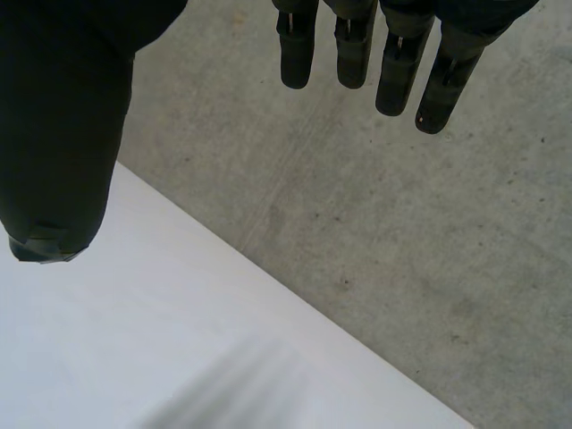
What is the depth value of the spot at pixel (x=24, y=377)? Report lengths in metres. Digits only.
0.268
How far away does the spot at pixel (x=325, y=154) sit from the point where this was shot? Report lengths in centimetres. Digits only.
66.1
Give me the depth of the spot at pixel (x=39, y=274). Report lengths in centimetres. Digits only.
37.1
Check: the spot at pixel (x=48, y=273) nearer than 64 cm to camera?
yes
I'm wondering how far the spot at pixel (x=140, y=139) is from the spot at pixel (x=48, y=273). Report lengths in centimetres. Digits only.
49.6
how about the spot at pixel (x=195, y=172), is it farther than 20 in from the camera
yes
